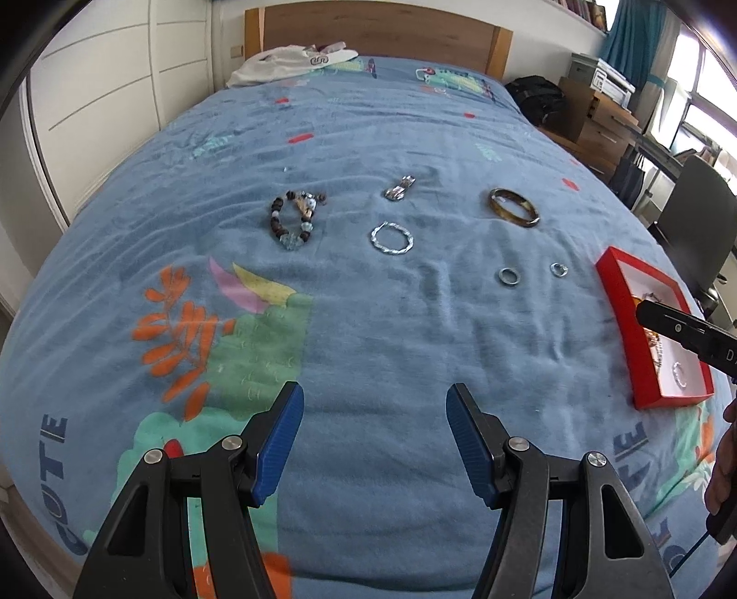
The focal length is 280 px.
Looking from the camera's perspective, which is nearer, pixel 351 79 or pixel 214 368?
pixel 214 368

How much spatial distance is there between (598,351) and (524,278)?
0.108 m

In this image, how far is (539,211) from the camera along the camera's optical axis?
1.112 feet

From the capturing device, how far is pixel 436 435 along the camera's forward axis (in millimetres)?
170

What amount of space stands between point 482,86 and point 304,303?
4.668 feet

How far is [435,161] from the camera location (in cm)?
38.3

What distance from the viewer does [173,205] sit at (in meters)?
0.277

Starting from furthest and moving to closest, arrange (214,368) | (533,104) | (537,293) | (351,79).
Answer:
(533,104) → (351,79) → (537,293) → (214,368)

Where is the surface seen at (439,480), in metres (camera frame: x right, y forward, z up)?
(0.040, 0.152, -0.104)

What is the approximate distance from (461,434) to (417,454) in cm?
7.9

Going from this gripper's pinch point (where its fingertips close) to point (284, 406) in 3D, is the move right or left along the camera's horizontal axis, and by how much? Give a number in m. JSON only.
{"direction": "left", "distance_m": 0.032}

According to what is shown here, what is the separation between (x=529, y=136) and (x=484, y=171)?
1.678 ft

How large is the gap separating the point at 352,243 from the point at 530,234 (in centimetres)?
21.4

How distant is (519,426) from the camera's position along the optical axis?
6.91 inches

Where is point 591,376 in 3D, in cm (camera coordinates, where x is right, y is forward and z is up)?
(19.6, 19.8, -5.6)

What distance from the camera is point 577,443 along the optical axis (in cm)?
16.6

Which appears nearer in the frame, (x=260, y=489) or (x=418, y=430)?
(x=260, y=489)

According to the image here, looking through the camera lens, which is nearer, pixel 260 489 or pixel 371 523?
pixel 260 489

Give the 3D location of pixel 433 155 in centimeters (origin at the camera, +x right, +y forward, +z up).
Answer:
(9.4, 39.5, 25.3)

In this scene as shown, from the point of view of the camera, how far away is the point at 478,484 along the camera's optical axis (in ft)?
0.237

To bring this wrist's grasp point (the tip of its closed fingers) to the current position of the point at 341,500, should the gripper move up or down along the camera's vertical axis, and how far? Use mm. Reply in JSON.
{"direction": "down", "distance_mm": 75}

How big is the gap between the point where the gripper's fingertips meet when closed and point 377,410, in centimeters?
5.4

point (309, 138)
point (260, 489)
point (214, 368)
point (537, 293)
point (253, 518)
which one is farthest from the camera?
point (309, 138)

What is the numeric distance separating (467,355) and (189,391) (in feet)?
0.686

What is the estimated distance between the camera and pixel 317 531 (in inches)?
5.04

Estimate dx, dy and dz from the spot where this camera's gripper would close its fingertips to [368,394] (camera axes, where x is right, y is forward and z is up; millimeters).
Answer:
(-4, 52, -18)

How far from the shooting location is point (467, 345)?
211 mm
